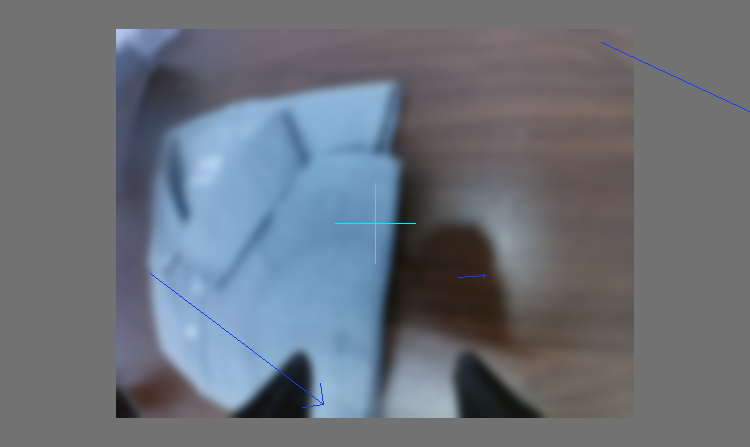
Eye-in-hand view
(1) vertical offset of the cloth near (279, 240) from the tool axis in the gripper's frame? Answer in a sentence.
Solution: Go 2.0 cm up.
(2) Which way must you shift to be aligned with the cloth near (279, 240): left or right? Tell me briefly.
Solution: My answer: left.
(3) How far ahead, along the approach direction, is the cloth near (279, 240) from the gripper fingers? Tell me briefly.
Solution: 6.5 cm.
